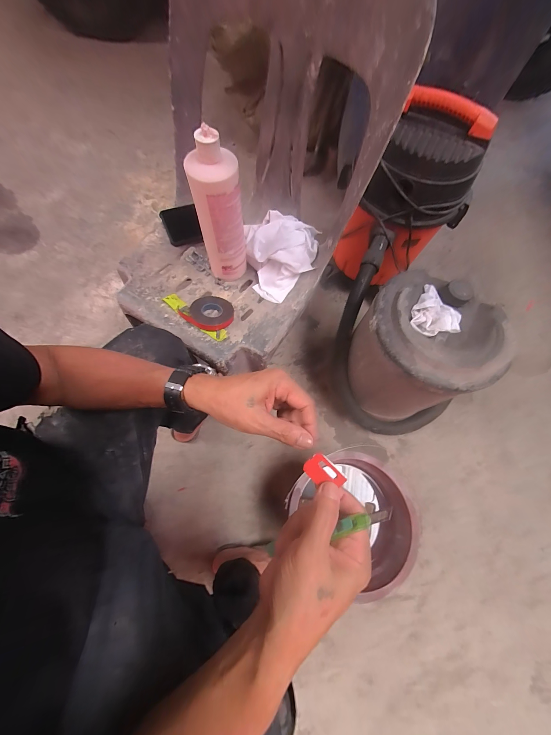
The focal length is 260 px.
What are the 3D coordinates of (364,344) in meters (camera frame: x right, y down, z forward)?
(0.214, -0.054, 0.618)

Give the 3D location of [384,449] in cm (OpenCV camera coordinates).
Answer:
(34.1, 25.5, 80.1)

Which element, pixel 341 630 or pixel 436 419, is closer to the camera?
pixel 341 630

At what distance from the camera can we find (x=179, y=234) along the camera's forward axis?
572 millimetres

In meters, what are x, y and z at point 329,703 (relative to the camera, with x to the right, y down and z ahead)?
(0.124, 0.777, 0.593)

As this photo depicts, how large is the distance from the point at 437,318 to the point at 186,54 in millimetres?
655

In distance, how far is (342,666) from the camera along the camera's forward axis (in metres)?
0.61

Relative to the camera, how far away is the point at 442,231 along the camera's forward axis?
1.06 metres

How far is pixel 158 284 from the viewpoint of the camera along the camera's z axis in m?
0.52

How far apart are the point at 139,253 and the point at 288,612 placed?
0.61 m

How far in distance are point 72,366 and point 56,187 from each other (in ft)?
4.19

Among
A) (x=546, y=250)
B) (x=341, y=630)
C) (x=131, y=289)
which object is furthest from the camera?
(x=546, y=250)

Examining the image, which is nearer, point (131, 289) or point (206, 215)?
point (206, 215)

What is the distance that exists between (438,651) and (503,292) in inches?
46.80

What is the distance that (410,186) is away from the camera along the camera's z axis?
0.58 metres

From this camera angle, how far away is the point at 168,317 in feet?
1.61

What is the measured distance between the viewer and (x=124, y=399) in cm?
31.0

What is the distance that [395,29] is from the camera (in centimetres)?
31.9

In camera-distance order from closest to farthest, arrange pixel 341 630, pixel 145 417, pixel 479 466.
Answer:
pixel 145 417, pixel 341 630, pixel 479 466

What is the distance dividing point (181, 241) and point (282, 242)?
0.740 feet

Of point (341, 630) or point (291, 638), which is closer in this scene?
point (291, 638)

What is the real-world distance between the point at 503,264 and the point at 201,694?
1498mm

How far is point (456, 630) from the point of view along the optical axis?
2.106ft
